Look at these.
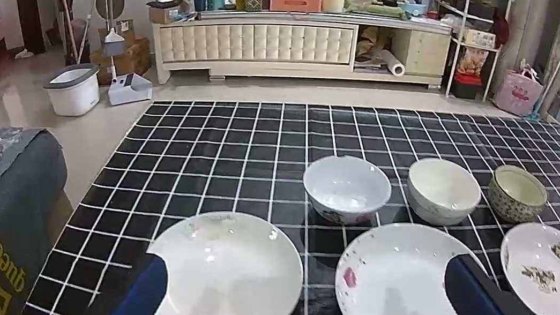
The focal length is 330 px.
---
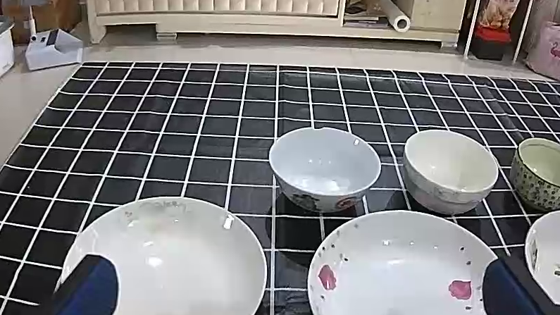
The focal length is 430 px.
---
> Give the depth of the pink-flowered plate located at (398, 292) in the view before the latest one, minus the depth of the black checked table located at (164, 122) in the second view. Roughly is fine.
-23 cm
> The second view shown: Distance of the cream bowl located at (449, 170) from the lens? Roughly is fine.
approx. 50 cm
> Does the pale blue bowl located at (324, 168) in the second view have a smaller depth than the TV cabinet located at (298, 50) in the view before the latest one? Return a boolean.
true
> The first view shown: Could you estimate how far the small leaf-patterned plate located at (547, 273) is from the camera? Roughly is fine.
approx. 35 cm
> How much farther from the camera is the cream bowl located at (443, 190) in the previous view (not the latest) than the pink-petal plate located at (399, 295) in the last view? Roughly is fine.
11 cm
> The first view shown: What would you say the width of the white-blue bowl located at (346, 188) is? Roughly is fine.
approx. 11 cm
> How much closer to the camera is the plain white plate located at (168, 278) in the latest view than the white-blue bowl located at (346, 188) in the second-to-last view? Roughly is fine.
11 cm
